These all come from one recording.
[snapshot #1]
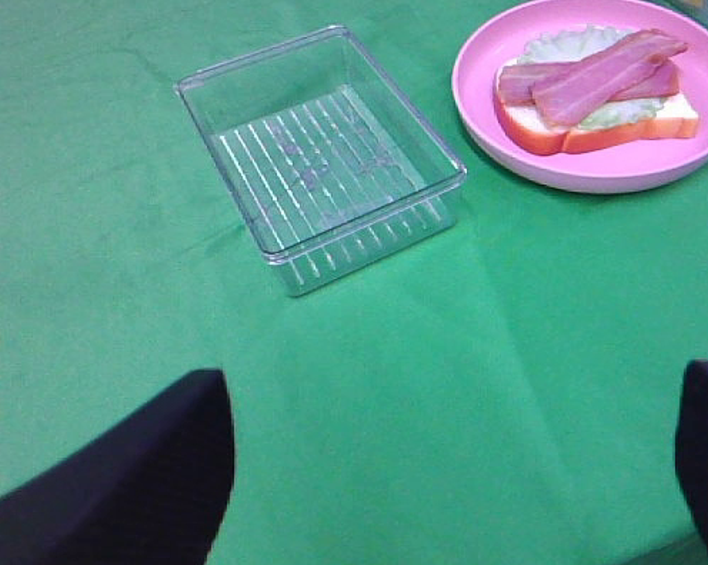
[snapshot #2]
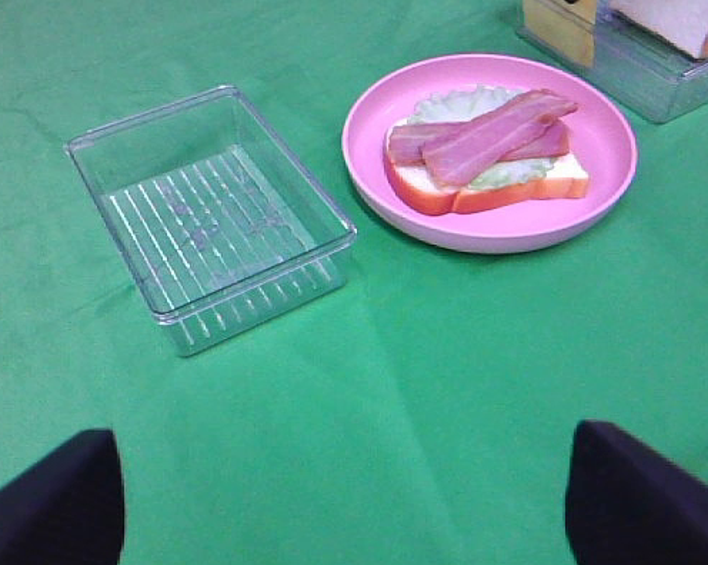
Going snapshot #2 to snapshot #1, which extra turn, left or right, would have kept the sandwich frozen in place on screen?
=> right
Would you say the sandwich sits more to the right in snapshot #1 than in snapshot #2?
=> yes
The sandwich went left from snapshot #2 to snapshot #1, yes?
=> no
